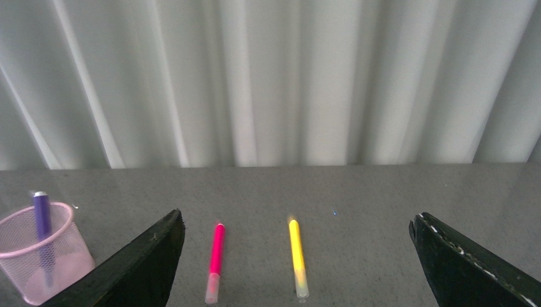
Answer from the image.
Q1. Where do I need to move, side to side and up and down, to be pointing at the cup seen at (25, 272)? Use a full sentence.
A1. The in-plane displacement between the gripper axis and the cup seen at (25, 272) amounts to 23.5 cm left and 22.4 cm down.

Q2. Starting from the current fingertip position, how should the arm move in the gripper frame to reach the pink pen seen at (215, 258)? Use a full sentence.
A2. The fingertips will meet the pink pen seen at (215, 258) after a gripper-frame move of 7.2 cm left, 27.7 cm down and 28.9 cm forward.

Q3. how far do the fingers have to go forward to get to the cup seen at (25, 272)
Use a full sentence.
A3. The gripper's remaining advance to be level with the cup seen at (25, 272) is 21.6 cm.

